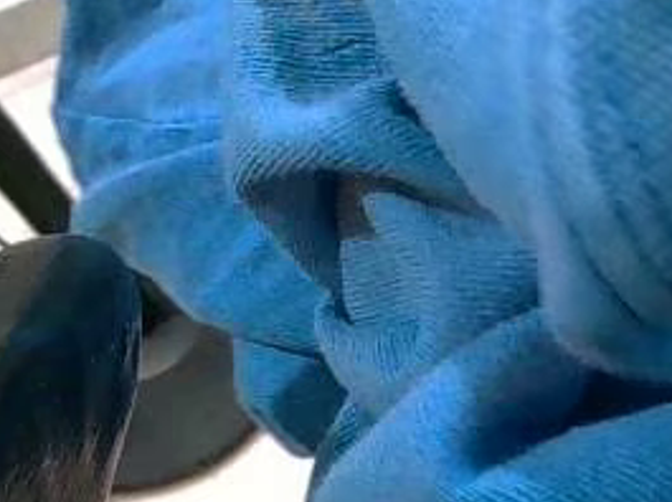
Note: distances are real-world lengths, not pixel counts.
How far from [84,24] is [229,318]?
0.210 ft

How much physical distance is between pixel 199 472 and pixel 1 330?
0.746m

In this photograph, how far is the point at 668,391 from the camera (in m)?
0.066

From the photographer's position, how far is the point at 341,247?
0.291 feet

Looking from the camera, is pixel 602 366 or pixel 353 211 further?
pixel 353 211

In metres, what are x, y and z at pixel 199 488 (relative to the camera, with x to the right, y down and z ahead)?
(-0.105, 0.183, 0.796)

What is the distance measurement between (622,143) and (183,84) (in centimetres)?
10.2

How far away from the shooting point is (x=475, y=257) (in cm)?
7.3

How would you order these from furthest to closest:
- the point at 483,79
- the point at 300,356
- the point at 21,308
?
the point at 300,356
the point at 21,308
the point at 483,79

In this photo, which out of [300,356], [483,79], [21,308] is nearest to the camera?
[483,79]

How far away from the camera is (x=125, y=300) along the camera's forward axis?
100 mm

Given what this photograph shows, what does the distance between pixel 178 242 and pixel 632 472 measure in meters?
0.086

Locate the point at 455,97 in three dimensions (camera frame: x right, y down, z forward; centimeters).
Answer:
(0.8, -1.0, 6.5)

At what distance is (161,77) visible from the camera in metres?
0.154

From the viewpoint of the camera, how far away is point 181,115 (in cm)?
14.8

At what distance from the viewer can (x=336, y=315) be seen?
92mm

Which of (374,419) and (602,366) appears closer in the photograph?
(602,366)

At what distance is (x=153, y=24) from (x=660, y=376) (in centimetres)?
11.9

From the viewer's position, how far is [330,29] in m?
0.086

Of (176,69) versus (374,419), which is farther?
(176,69)

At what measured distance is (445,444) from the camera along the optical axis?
69 mm

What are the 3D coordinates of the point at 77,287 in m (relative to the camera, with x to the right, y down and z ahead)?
(-0.023, 0.003, 0.091)
